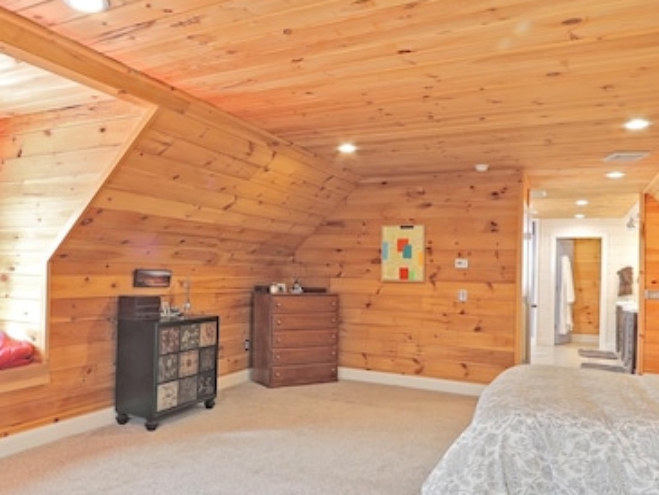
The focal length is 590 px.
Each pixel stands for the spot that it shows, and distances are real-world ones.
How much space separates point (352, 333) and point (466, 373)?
4.07 ft

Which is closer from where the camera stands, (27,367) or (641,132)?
(27,367)

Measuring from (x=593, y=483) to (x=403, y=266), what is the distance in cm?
412

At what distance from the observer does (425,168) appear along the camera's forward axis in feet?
19.4

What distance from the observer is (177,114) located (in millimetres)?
3606

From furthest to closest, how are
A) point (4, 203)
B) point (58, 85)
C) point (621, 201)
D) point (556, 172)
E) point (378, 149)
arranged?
point (621, 201)
point (556, 172)
point (378, 149)
point (4, 203)
point (58, 85)

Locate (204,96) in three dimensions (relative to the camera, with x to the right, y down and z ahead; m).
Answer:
(-0.78, -0.94, 3.64)

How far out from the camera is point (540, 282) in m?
10.4

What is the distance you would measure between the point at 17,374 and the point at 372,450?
2400 millimetres

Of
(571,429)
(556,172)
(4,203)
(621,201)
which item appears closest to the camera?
(571,429)

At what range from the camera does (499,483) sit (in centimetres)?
237

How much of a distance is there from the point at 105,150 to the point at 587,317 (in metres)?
10.2

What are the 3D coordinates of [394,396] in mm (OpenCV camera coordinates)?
(599, 1418, 5733)

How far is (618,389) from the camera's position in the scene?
3066 millimetres

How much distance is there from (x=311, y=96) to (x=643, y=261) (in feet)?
16.6

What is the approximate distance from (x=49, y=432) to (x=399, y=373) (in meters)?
3.60

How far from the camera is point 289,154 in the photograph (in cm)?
495

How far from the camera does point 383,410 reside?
513 cm

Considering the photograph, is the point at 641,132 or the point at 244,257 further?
the point at 244,257

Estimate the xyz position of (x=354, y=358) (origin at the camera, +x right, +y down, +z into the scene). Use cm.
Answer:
(26, 121, 652)

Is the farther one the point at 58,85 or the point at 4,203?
the point at 4,203

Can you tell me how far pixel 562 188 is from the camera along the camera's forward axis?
703cm

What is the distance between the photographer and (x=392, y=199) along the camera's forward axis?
644 centimetres
